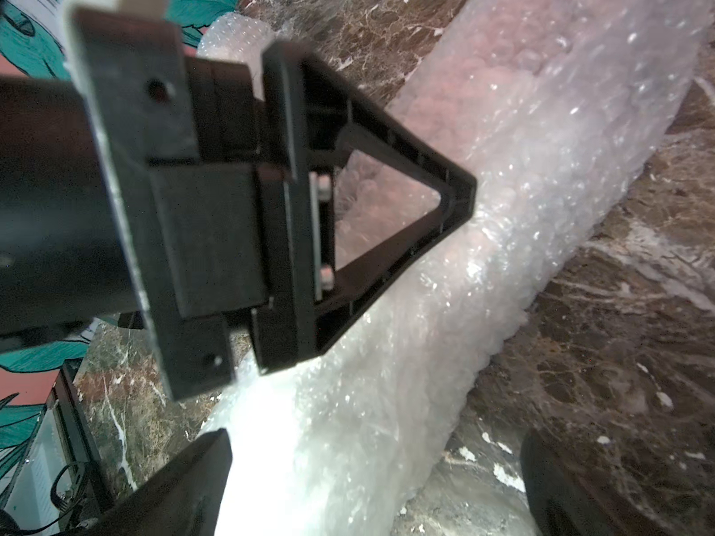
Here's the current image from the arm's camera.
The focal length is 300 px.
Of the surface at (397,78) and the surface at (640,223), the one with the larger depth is the surface at (397,78).
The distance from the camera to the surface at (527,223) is 105 mm.
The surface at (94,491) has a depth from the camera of 322 mm.
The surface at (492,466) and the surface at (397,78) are 261 mm apart.
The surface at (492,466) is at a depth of 144 mm.
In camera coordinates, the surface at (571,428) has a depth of 131 mm.
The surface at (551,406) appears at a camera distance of 137 mm.
